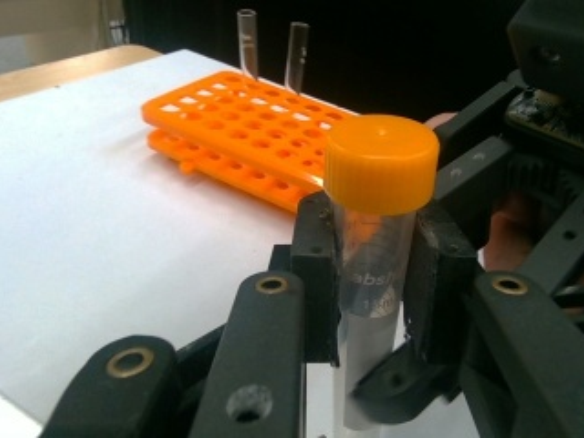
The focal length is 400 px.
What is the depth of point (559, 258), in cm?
10.8
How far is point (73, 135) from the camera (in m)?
0.358
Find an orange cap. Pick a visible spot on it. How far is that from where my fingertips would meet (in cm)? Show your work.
Where the fingertips would meet: at (359, 226), depth: about 11.2 cm
Orange cap: at (382, 165), depth: about 7.6 cm
Ahead = object depth - fingertip depth = 7.6 - 11.2 = -3.6 cm
Right of the fingertips: about 0.1 cm
Down from the fingertips: about -1.2 cm
Total distance = sqrt(ahead^2 + right^2 + down^2) = sqrt((-3.6)^2 + 0.1^2 + (-1.2)^2) = 3.8 cm
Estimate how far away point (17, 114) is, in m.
0.368
